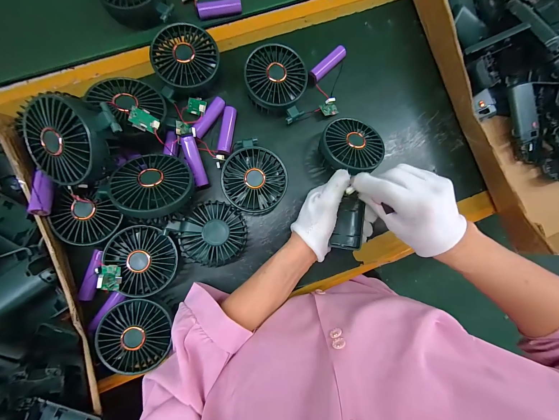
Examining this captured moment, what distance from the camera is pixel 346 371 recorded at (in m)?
0.200

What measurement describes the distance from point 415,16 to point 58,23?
2.572ft

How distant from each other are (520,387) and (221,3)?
22.29 inches

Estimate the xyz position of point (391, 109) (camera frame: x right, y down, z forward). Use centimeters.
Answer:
(18.5, -16.6, 38.7)

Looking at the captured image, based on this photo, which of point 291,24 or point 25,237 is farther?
point 291,24

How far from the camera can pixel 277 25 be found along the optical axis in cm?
36.8

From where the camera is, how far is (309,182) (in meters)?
0.364

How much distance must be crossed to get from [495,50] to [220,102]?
0.439m

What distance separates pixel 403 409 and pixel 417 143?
1.170ft

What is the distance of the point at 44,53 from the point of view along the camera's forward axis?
0.560 metres

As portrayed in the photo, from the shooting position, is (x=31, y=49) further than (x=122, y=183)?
Yes

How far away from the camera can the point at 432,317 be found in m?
0.247

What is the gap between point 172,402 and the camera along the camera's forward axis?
0.771 ft

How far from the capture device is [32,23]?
0.509 metres

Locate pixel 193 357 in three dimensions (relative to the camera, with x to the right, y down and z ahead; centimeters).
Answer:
(-9.0, 15.5, 24.7)

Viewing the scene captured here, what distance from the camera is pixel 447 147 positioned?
1.282ft

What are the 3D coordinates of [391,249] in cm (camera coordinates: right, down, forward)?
(17.5, 6.1, 36.7)

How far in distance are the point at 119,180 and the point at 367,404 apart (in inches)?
12.75

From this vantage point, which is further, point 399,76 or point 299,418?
point 399,76

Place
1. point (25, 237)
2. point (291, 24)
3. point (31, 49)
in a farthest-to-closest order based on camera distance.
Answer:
1. point (31, 49)
2. point (291, 24)
3. point (25, 237)

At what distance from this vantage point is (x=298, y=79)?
0.331 metres

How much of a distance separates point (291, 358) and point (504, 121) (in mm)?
496

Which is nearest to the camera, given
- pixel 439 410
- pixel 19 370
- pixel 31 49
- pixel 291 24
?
pixel 439 410
